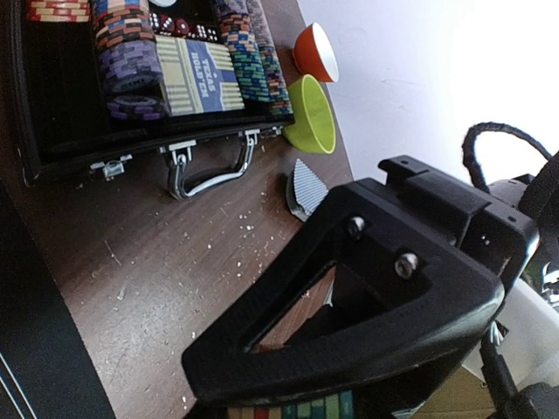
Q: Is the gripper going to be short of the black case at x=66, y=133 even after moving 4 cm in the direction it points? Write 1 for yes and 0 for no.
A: 1
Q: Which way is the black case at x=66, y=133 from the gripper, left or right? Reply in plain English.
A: To line up with the black case at x=66, y=133, the gripper must shift left.
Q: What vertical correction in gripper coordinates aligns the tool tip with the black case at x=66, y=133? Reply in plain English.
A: The up/down move of the end effector in its own frame that lines it up with the black case at x=66, y=133 is 7.6 cm up.
